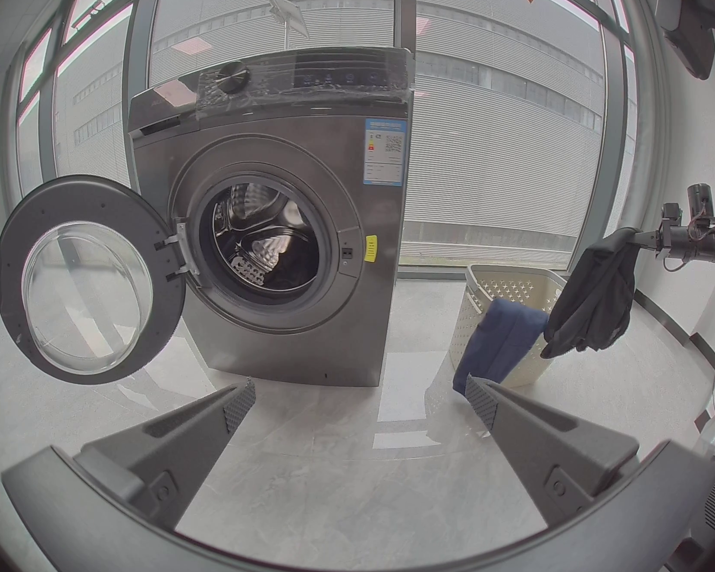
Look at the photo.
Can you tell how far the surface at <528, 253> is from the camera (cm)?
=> 131.0 centimeters
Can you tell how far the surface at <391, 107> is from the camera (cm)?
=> 29.1 centimeters
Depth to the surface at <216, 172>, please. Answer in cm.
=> 35.6 centimeters
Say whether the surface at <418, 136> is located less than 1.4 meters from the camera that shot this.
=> yes
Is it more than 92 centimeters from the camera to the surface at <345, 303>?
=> no
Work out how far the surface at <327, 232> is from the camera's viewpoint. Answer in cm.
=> 42.1 centimeters
